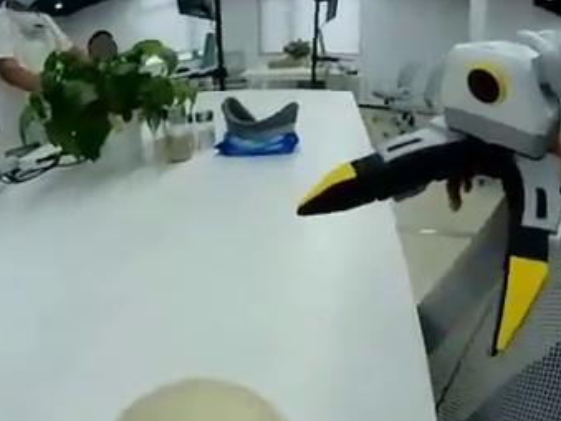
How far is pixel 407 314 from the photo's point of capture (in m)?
0.317

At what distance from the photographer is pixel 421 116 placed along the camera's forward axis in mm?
3821

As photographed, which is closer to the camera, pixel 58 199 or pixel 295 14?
pixel 58 199

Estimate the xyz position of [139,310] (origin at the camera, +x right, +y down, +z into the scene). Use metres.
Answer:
(-0.146, 0.098, 0.329)

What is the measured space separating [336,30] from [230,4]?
1711 mm

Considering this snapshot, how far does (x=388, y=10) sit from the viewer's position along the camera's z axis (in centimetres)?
462.7

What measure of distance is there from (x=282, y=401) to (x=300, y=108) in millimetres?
1177

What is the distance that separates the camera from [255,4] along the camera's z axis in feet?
16.054

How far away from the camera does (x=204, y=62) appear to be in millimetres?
2145

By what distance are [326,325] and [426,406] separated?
0.119 meters

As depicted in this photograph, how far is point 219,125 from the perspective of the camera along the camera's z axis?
3.417 ft

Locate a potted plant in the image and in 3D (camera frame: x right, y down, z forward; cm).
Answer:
[100, 96], at (-34.8, -23.7, 59.9)

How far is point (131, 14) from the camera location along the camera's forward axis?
4.841 meters

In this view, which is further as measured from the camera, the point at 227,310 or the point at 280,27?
the point at 280,27

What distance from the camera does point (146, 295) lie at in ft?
1.146

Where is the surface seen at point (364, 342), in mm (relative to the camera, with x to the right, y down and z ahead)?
(75, 115, 287)

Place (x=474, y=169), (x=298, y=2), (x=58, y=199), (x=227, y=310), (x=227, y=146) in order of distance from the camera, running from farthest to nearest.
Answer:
(x=298, y=2)
(x=227, y=146)
(x=58, y=199)
(x=227, y=310)
(x=474, y=169)

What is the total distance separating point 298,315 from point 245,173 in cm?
39.5
